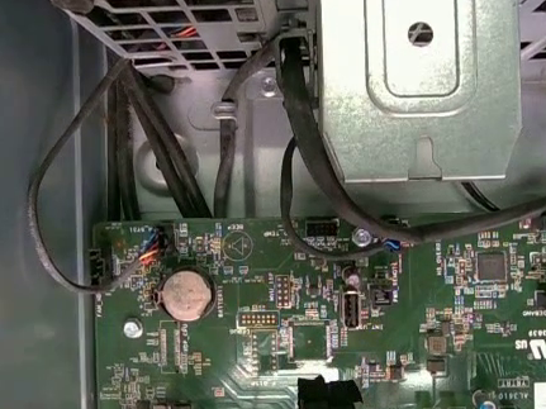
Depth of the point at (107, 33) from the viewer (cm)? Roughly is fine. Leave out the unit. 17
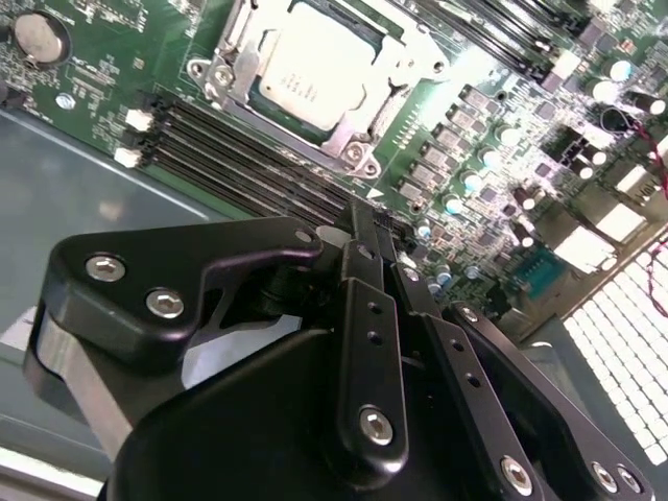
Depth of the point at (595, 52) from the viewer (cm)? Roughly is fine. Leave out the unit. 18
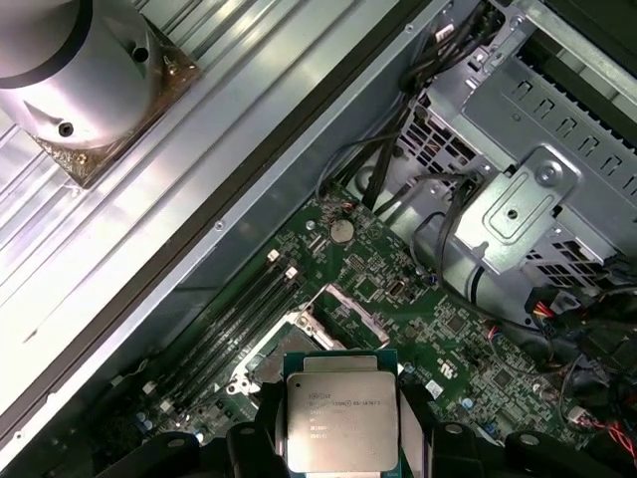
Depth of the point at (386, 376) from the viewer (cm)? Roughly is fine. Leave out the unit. 15
